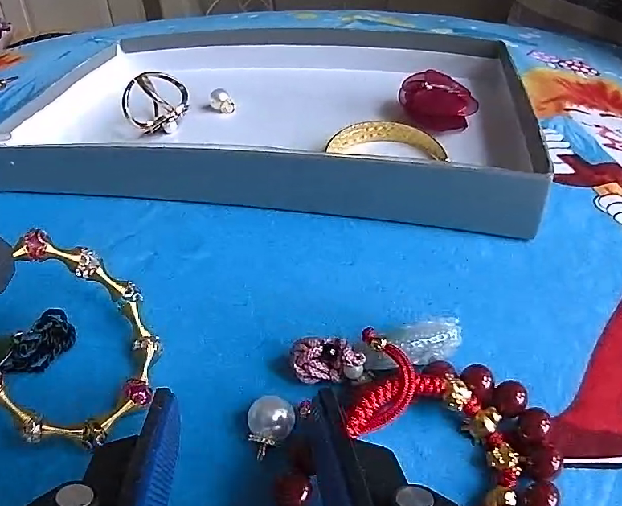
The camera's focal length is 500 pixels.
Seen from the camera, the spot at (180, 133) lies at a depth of 27 cm.
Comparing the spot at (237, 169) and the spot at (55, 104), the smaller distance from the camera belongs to the spot at (237, 169).
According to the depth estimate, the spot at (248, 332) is 17 cm from the camera.
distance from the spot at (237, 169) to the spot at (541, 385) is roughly 14 cm
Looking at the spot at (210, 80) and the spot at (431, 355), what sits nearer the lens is the spot at (431, 355).
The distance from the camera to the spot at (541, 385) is 15 cm.
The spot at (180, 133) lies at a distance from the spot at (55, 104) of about 10 cm.
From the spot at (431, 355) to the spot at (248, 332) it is 6 cm.
